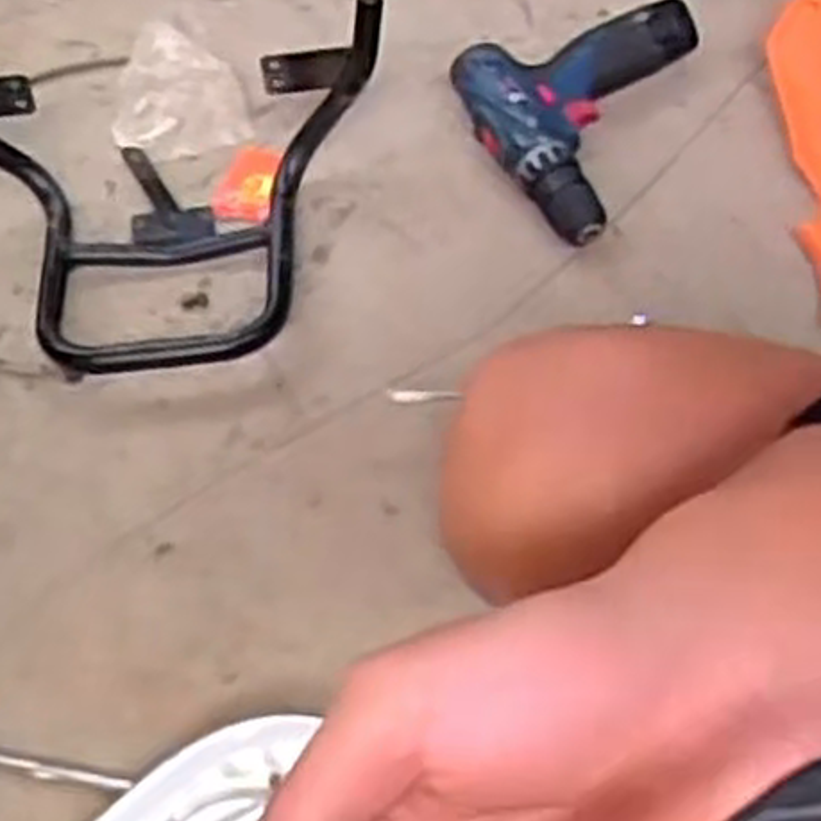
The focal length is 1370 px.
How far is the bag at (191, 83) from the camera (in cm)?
106.6
